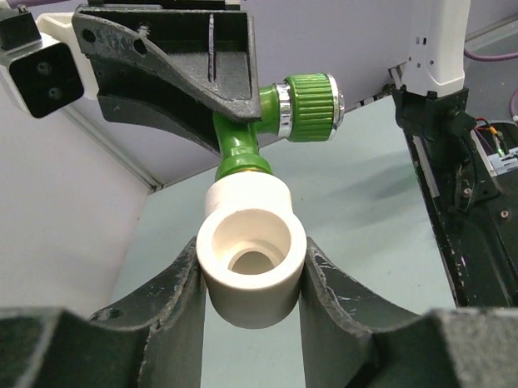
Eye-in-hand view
### The white fitting at [251, 239]: how long?
Options: 0.057 m | 0.109 m
0.057 m

### the white fitting at [251, 239] how wide
0.034 m

### what is distance of the white fitting at [251, 239] to the camera
Options: 0.063 m | 0.128 m | 0.090 m | 0.182 m
0.128 m

